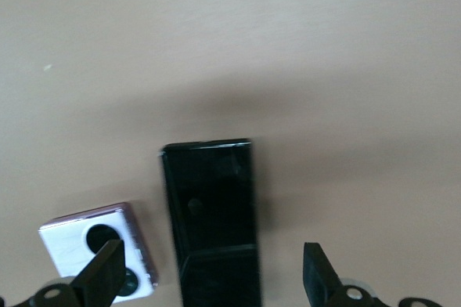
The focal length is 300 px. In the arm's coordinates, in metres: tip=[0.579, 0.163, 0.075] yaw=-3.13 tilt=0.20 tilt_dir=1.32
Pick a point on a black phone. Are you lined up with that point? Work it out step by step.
Black phone: at (210, 177)
Where the gripper would land: (225, 188)
Offset right in the image ~ -0.012 m
Offset up in the image ~ 0.009 m
Image right, in the arm's axes = (cos(yaw), sin(yaw)) = (cos(-3.13), sin(-3.13)) = (-1.000, -0.012)
Image up, in the arm's axes = (-sin(yaw), cos(yaw)) = (0.012, -1.000)
Move = offset right * image right + offset up * image up = -0.012 * (-1.000, -0.012) + 0.009 * (0.012, -1.000) = (0.012, -0.009) m
Goal = tip + move = (0.579, 0.163) + (0.012, -0.009) = (0.591, 0.154) m
Distance to move = sqrt(0.012**2 + (-0.009)**2) = 0.015 m
Lined up (within 0.02 m)? 0.015 < 0.02, so yes
